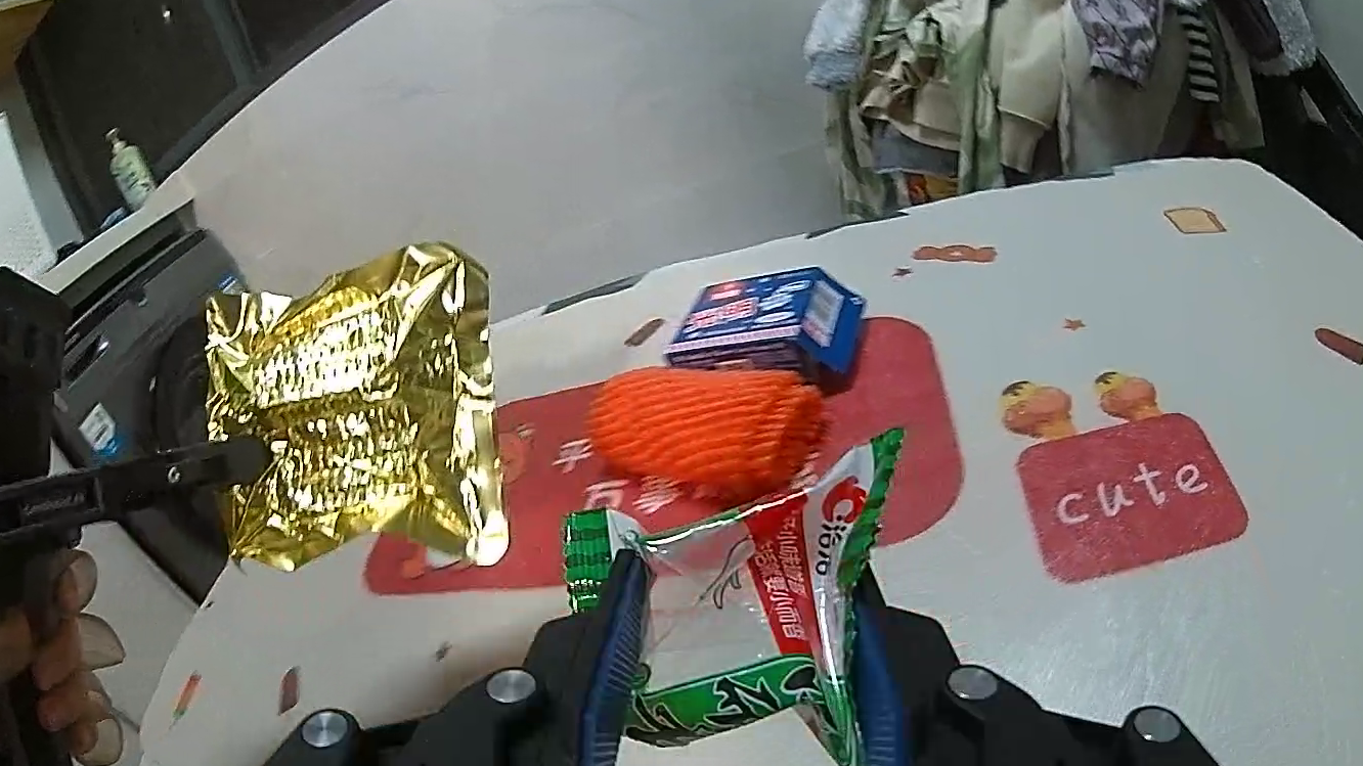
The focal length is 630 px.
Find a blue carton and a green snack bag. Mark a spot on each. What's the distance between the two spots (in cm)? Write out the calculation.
Blue carton: at (798, 318), depth: about 34.1 cm
Green snack bag: at (752, 586), depth: about 12.0 cm
Offset in the image plane: about 9.1 cm
Depth offset = 34.1 - 12.0 = 22.1 cm
Total distance = sqrt(offset in the image plane^2 + depth offset^2) = sqrt(9.1^2 + 22.1^2) = 23.9 cm
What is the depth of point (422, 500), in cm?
19.7
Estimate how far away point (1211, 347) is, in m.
0.264
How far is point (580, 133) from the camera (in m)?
1.055
